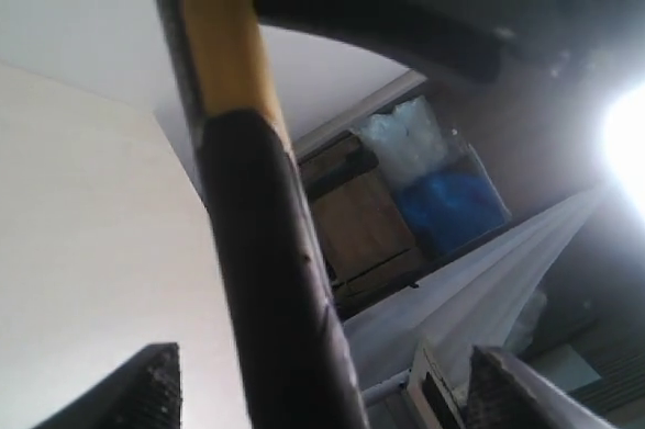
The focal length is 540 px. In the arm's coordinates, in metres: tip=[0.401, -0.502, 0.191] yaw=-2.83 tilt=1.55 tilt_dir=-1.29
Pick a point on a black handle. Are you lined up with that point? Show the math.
Black handle: at (288, 330)
Going straight down, the gripper lands: below the image
Offset right in the image ≈ -0.027 m
Offset up in the image ≈ -0.022 m, after correcting for the viewing angle (in raw pixels, the point is above the landing spot)
Image right, in the arm's axes = (cos(yaw), sin(yaw)) = (cos(-2.83), sin(-2.83)) = (-0.952, -0.307)
Image up, in the arm's axes = (-sin(yaw), cos(yaw)) = (0.307, -0.952)
Move = offset right × image right + offset up × image up = -0.027 × (-0.952, -0.307) + (-0.022) × (0.307, -0.952) = (0.019, 0.029) m
Goal = tip + move = (0.401, -0.502) + (0.019, 0.029) = (0.420, -0.473) m
Distance to move = √(0.019² + 0.029²) = 0.035 m
Lined up (within 0.02 m)? 0.035 ≥ 0.02, so no
